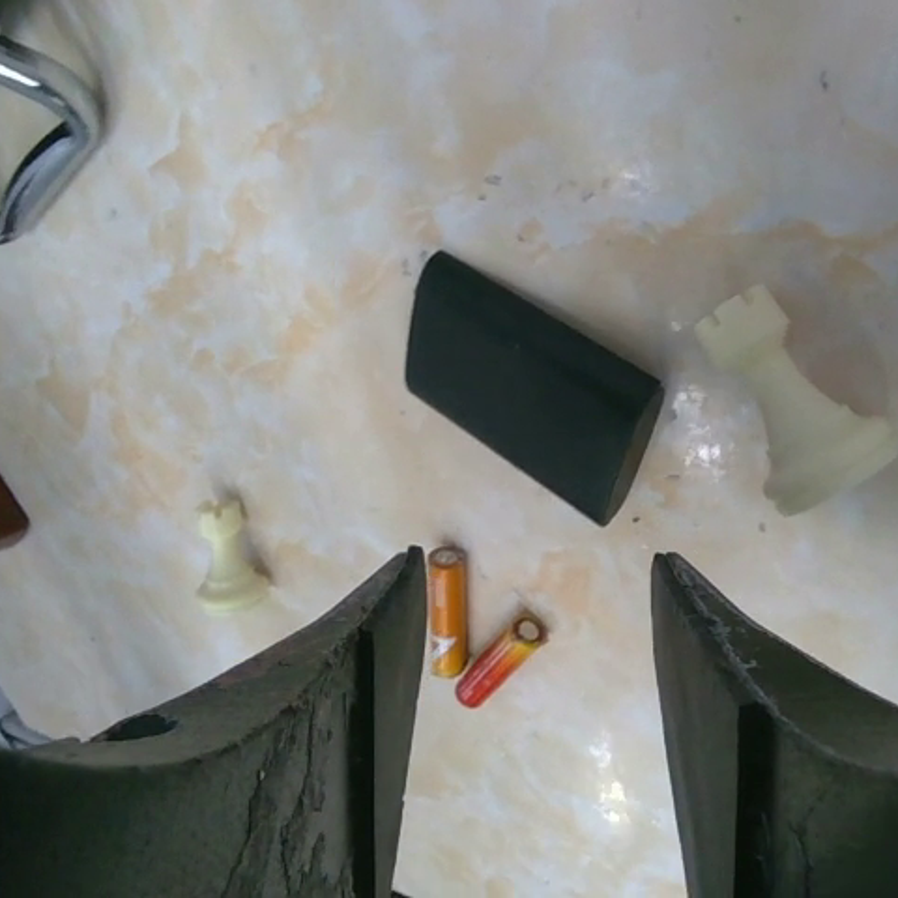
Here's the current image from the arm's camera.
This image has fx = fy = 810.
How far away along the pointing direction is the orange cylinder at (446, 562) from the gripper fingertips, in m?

about 0.042 meters

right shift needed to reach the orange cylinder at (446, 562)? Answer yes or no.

no

